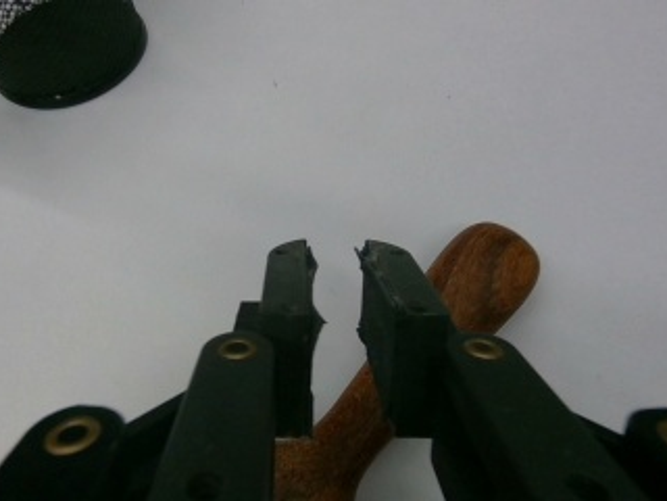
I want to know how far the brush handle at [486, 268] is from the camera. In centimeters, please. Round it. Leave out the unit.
15
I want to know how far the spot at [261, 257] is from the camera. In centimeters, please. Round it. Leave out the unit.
18
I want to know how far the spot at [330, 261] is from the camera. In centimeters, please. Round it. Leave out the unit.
17
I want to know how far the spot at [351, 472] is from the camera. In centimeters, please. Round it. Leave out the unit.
12
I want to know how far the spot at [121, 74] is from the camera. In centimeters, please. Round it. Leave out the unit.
22
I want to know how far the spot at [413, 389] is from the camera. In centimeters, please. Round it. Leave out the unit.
8
